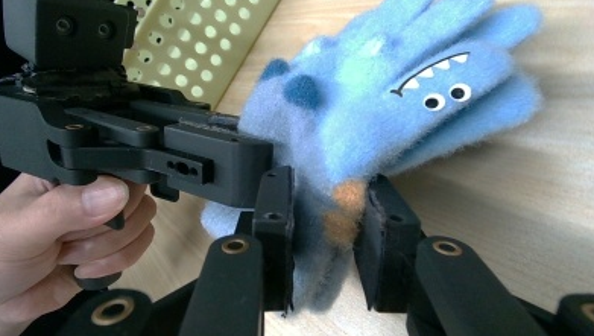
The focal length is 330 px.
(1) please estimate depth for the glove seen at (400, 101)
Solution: 85 mm from the camera.
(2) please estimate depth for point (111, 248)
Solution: 177 mm from the camera.
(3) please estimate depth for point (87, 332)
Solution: 47 mm from the camera.
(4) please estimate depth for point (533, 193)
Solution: 109 mm from the camera.
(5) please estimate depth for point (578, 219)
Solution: 99 mm from the camera.
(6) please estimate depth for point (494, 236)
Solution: 111 mm from the camera.
